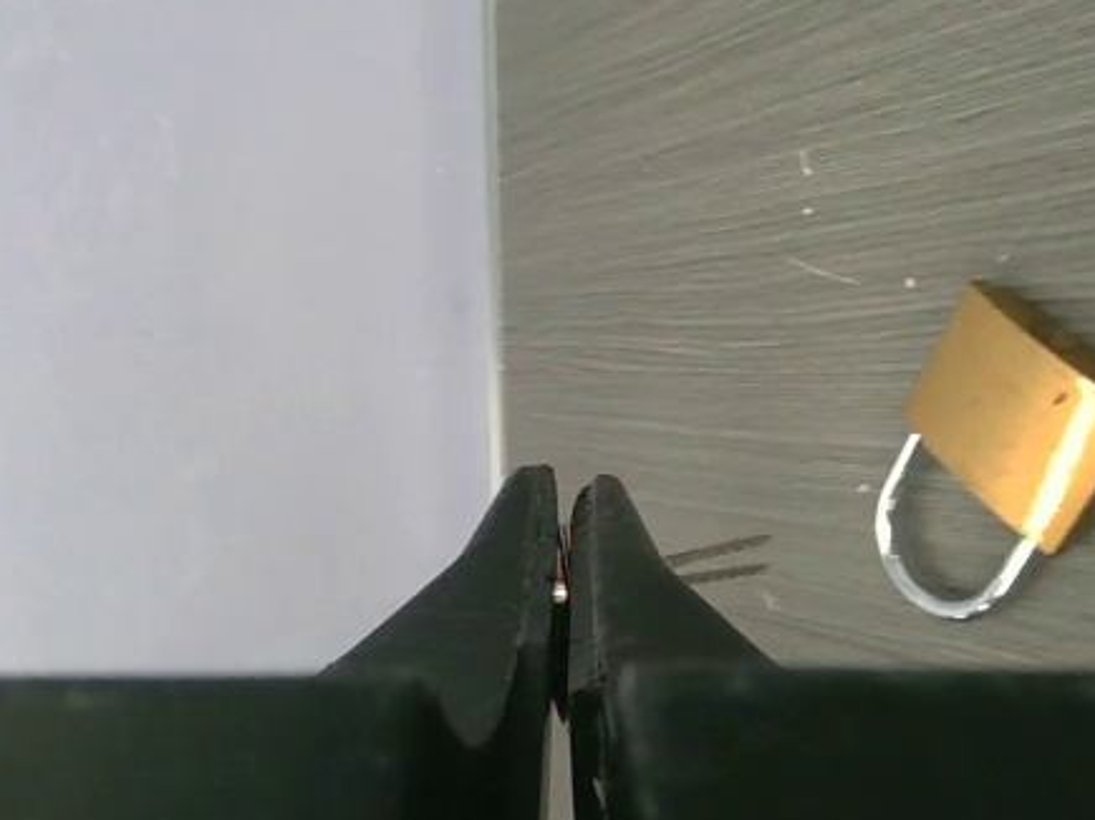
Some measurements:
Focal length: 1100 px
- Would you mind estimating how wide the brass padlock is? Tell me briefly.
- Something like 6.1 centimetres.
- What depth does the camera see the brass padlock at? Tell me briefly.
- Approximately 30.2 centimetres.
